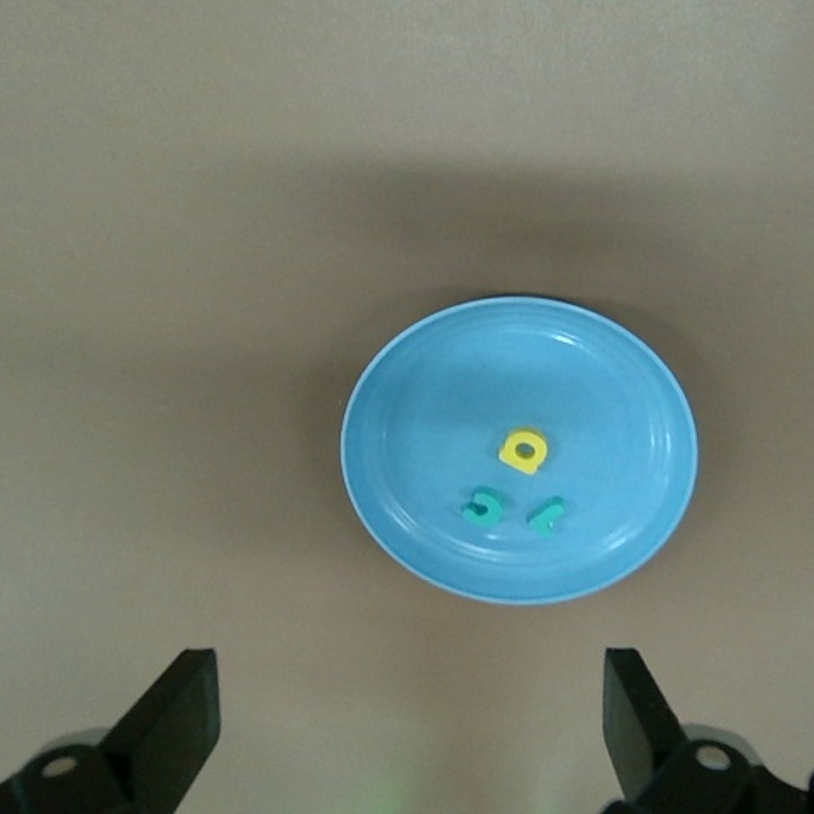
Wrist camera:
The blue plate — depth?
36.4 cm
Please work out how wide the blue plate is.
19.5 cm
